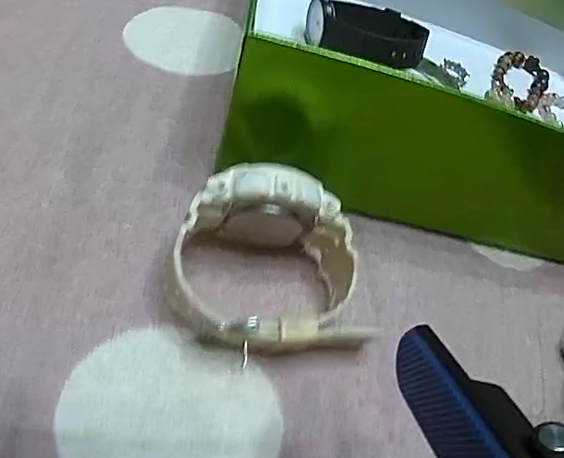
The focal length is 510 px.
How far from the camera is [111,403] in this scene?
0.490 ft

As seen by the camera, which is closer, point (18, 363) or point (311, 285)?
point (18, 363)

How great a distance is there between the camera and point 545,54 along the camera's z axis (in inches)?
14.29

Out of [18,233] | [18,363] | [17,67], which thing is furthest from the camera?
[17,67]

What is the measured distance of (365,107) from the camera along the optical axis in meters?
0.177

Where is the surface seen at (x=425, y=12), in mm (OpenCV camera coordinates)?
(113, -157, 349)

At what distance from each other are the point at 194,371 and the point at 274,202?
6.3cm

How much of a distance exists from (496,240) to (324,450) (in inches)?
5.15

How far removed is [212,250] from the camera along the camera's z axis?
0.193 meters

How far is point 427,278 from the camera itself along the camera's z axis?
0.703ft

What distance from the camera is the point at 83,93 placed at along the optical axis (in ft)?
0.738

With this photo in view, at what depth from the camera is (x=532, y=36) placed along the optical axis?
13.88 inches

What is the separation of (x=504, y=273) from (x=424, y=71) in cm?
14.3

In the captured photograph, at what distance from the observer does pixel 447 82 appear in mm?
303

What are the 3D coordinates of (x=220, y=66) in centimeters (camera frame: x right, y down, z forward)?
(-3.2, -8.7, 26.2)

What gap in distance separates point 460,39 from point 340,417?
0.299m

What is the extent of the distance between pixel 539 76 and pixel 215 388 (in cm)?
33.3

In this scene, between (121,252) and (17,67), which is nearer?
(121,252)

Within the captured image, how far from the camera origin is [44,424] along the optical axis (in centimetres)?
13.9

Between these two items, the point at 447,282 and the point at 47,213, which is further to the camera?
the point at 447,282

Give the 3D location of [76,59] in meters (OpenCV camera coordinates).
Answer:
(-0.105, -0.088, 0.238)

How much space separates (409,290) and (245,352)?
0.249 ft

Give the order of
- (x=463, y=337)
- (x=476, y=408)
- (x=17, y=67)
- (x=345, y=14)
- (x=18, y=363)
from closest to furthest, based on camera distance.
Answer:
(x=476, y=408) < (x=18, y=363) < (x=463, y=337) < (x=17, y=67) < (x=345, y=14)
